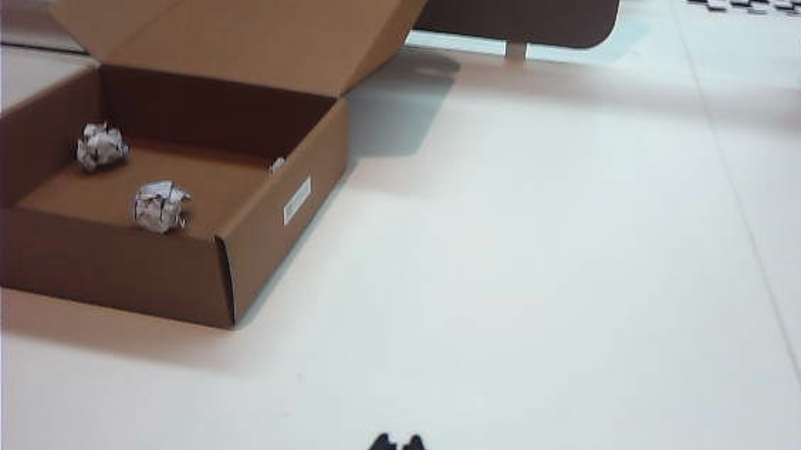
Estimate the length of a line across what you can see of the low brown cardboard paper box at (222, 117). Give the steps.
True size ≈ 22.8 cm
Edge pixels: (86, 46), (339, 178)
Size in pixels = √((339 − 86)² + (178 − 46)²) = 285 px
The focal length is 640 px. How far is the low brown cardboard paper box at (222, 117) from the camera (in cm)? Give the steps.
Distance from the camera = focal length × true size / size in pixels = 640 × 22.8 / 285 = 51.2 cm
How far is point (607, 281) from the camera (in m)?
0.422
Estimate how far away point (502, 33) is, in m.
0.706
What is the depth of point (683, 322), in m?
0.395
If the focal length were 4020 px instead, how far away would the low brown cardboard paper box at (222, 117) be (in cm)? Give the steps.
Distance from the camera = focal length × true size / size in pixels = 4020 × 22.8 / 285 = 321.6 cm
